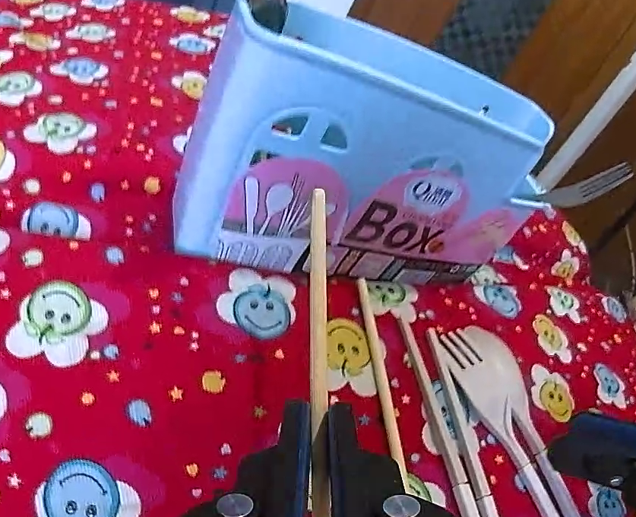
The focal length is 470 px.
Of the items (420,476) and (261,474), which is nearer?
(261,474)

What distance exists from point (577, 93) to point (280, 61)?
157.6cm

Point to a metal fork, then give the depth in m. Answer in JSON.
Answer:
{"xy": [592, 185], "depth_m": 0.237}

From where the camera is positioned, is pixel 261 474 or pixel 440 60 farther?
pixel 440 60

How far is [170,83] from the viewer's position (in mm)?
302

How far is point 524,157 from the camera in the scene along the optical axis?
20.3cm

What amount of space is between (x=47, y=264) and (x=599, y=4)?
5.367 feet

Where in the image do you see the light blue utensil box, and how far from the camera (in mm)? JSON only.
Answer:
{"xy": [356, 128], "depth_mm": 175}

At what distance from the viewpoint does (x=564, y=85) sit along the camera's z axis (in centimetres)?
135.7

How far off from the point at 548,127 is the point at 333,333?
18.1cm

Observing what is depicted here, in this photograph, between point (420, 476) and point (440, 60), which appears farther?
point (440, 60)

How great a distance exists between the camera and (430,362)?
220mm

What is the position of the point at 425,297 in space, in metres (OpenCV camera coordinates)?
(0.060, 0.021, 0.256)

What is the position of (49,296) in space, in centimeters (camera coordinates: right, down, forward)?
(-10.6, 1.4, 16.4)

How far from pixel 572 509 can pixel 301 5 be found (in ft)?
0.890

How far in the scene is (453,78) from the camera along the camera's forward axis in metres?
0.236

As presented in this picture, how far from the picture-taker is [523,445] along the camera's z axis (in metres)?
0.209

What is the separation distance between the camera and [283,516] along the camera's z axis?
0.074m

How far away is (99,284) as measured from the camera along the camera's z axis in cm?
17.8

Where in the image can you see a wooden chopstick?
(320, 303)
